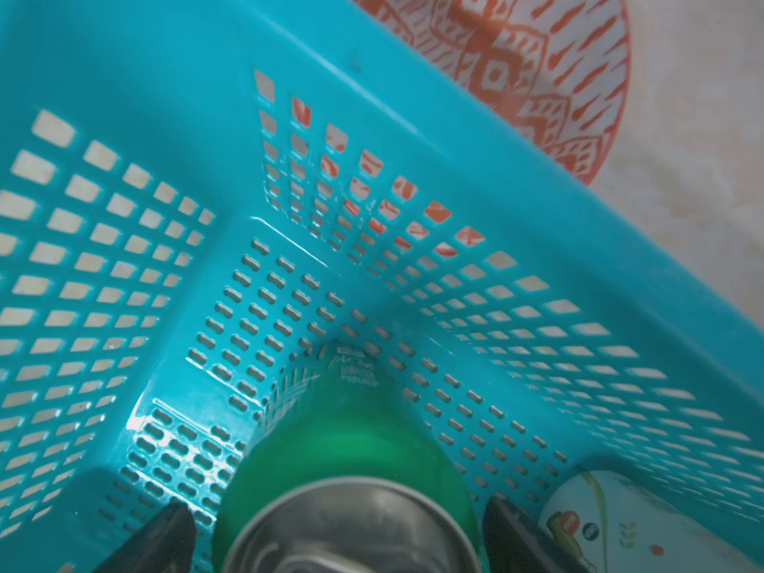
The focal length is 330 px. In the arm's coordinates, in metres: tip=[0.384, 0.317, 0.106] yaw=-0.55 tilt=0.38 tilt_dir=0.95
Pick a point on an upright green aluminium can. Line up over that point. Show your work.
Upright green aluminium can: pixel (350, 448)
Where the gripper would land: (342, 505)
Error right in the image ≈ 0.001 m
Error up in the image ≈ 0.025 m
Image right, in the arm's axes = (cos(yaw), sin(yaw)) = (cos(-0.55), sin(-0.55)) = (0.853, -0.523)
Image up, in the arm's axes = (-sin(yaw), cos(yaw)) = (0.523, 0.853)
Move = error right * image right + error up * image up = 0.001 * (0.853, -0.523) + 0.025 * (0.523, 0.853) = (0.014, 0.021) m
Goal = tip + move = (0.384, 0.317) + (0.014, 0.021) = (0.398, 0.338) m
Distance to move = sqrt(0.014^2 + 0.021^2) = 0.025 m
Lined up before the move (within 0.02 m)? 0.025 >= 0.02, so no
